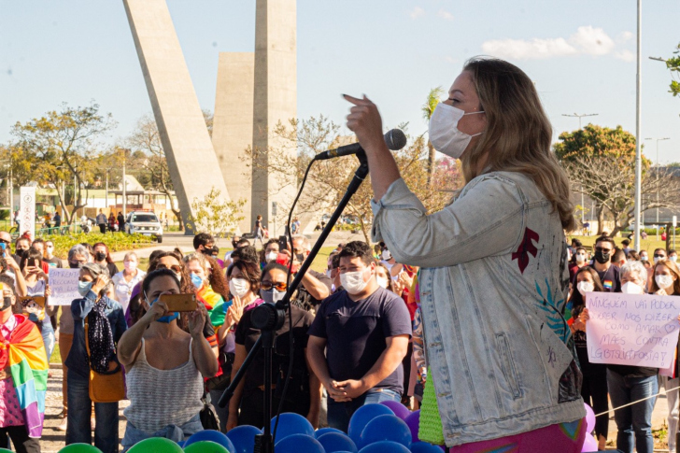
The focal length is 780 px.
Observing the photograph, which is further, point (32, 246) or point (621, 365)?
point (32, 246)

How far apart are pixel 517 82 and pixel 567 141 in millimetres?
63451

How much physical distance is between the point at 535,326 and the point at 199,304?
3.57 meters

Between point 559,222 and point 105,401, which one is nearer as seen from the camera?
point 559,222

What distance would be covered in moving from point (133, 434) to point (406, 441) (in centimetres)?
183

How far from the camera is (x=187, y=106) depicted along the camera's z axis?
41.7m

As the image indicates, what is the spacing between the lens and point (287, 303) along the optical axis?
3.03 m

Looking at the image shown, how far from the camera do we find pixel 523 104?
2.32 m

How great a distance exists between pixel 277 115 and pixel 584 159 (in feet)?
95.6

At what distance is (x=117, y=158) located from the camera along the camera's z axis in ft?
171

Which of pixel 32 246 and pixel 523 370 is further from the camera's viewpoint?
pixel 32 246

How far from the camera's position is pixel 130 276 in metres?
10.1

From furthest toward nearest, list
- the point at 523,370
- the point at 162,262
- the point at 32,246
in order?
the point at 32,246 → the point at 162,262 → the point at 523,370

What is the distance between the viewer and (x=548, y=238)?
2.27m

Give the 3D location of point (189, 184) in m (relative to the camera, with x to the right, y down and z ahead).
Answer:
(-8.18, -2.28, 42.22)

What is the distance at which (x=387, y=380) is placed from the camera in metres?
6.03

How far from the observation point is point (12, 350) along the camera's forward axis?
6.30 meters

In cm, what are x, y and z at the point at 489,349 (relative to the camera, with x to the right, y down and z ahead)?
(41, 34, 212)

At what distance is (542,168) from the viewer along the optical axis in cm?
226

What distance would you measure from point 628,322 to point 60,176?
148ft

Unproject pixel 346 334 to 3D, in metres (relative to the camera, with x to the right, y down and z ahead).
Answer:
(0.05, 0.84, 6.06)

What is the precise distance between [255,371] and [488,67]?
431 centimetres

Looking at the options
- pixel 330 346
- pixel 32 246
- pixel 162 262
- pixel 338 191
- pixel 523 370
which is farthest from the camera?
pixel 338 191
